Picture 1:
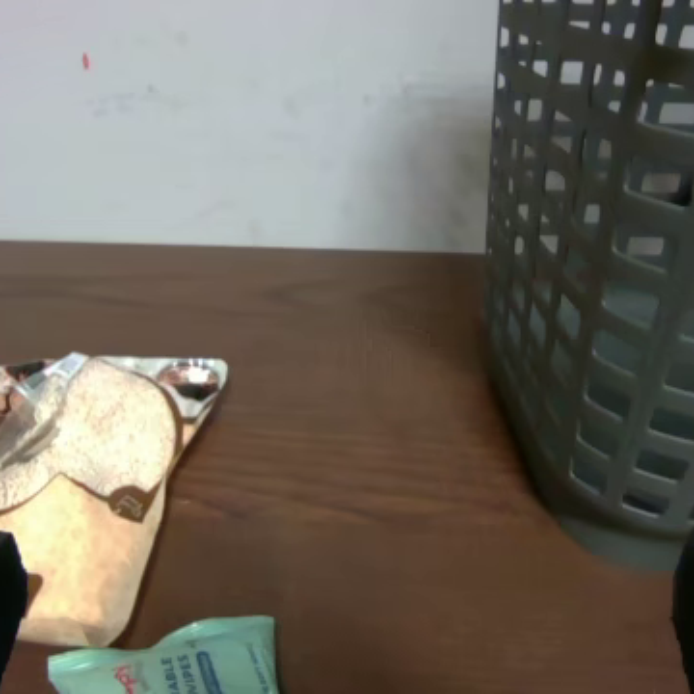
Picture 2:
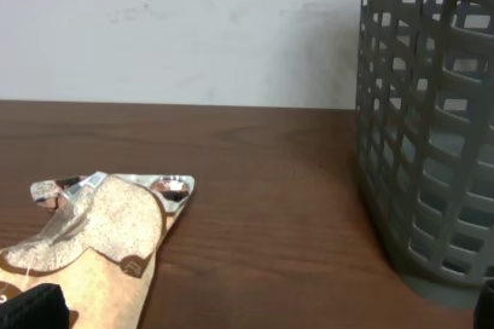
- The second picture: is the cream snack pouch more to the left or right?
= left
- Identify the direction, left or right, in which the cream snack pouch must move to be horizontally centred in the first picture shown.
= right
